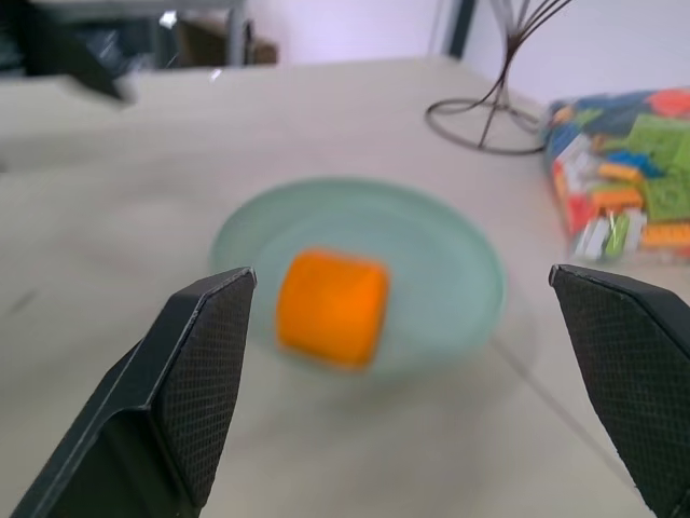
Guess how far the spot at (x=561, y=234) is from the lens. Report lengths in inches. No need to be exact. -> 14in
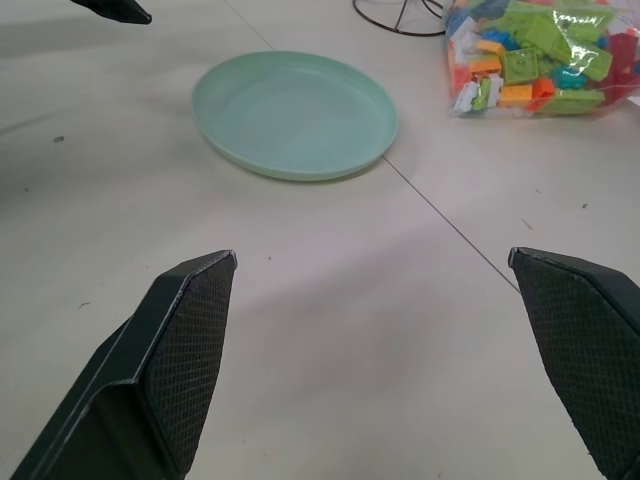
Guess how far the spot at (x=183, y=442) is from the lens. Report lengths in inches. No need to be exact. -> 3in
